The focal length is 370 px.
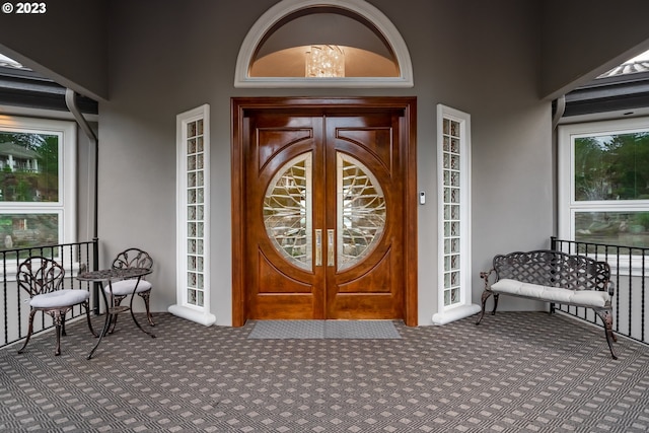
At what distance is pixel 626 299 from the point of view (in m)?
4.97

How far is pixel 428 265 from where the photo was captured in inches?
157

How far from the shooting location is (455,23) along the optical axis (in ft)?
13.4

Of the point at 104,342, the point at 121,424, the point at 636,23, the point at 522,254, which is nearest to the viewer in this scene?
the point at 121,424

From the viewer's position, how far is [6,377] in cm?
278

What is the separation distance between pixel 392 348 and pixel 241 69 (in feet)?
10.6

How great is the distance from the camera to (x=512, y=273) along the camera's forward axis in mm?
4195

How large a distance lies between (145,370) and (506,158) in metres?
4.28

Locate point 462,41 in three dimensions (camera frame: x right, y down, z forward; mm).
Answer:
(1552, -1967, 4113)

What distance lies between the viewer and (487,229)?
4.33 m

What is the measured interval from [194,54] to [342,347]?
3498mm

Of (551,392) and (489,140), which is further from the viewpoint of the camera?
(489,140)

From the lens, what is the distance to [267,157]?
4199 millimetres

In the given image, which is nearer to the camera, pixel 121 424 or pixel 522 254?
pixel 121 424

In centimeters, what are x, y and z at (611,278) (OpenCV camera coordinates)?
(391, 84, 500)

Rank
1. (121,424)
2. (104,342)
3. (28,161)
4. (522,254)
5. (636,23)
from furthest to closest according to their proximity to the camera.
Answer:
(28,161), (522,254), (104,342), (636,23), (121,424)

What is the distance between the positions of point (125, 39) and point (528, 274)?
5.39 meters

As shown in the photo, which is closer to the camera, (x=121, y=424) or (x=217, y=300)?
(x=121, y=424)

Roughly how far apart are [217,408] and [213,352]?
0.95 metres

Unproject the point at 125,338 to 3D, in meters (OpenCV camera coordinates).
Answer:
(-1.95, 1.19, 3.59)

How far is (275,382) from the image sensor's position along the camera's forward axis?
8.78 ft

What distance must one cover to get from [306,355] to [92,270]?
9.65ft

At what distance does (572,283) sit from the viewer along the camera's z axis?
387 cm
